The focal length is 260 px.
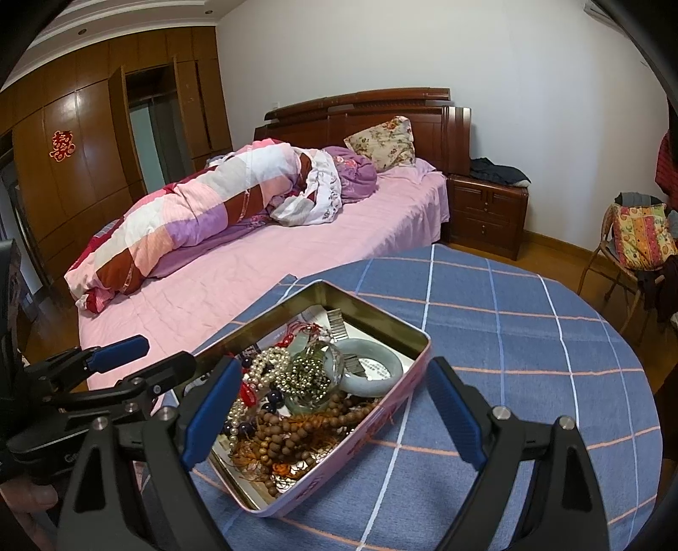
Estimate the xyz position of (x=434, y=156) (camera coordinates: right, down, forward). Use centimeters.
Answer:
(68.8, -88.3, 145.7)

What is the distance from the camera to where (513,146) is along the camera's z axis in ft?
4.13

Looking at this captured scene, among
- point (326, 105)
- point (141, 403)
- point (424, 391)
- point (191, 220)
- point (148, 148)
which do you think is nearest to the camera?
point (141, 403)

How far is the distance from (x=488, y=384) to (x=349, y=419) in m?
0.14

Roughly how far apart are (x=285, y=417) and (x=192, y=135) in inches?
121.01

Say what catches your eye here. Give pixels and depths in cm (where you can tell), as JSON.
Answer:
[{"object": "blue checked cloth", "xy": [529, 330], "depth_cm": 23.7}, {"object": "green glass bangle", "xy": [313, 381]}, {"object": "open pink metal tin", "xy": [383, 413], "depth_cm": 17.7}, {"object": "wardrobe", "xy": [84, 161]}, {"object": "pale jade bangle", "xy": [373, 364]}]

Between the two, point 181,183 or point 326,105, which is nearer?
point 181,183

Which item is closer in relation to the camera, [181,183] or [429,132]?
[181,183]

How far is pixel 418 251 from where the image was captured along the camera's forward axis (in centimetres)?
39.3

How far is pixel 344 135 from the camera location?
5.697 feet

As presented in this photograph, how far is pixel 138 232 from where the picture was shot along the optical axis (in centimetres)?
69.3

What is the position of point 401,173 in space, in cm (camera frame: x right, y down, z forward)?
(41.6, -68.8, 139.2)

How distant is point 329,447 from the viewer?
0.18 m

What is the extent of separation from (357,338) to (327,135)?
2033mm

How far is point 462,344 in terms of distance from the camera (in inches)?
9.69

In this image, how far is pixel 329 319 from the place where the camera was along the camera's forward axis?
28.0 cm

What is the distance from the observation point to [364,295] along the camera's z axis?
326mm

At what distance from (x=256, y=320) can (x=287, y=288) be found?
112 millimetres
